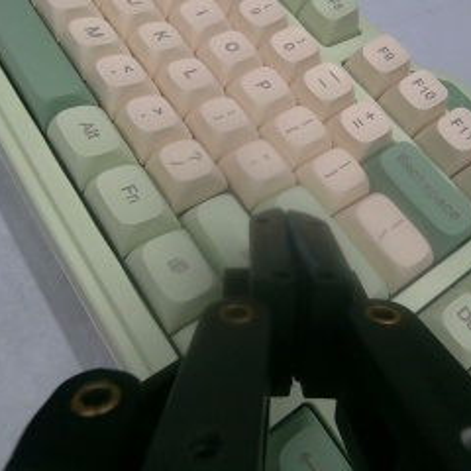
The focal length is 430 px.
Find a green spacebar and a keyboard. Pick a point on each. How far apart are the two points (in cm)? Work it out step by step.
Green spacebar: pixel (36, 63), depth ≈ 12.5 cm
Keyboard: pixel (183, 114), depth ≈ 13.1 cm
Offset in the image plane ≈ 4.5 cm
Depth offset = 13.1 − 12.5 = 0.6 cm
Total distance = √(offset in the image plane² + depth offset²) = √(4.5² + 0.6²) = 4.5 cm
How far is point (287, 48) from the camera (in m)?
0.144
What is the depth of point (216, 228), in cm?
11.1
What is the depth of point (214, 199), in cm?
11.5
